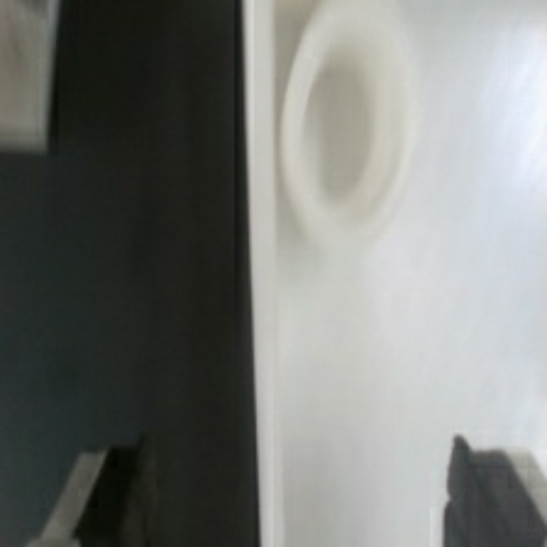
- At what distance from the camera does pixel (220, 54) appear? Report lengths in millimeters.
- 122 millimeters
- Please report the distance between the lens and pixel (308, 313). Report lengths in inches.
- 5.1 inches
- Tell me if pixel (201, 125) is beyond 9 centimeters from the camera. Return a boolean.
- true
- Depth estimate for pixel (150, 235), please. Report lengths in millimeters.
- 128 millimeters
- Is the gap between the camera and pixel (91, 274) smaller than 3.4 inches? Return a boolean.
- false
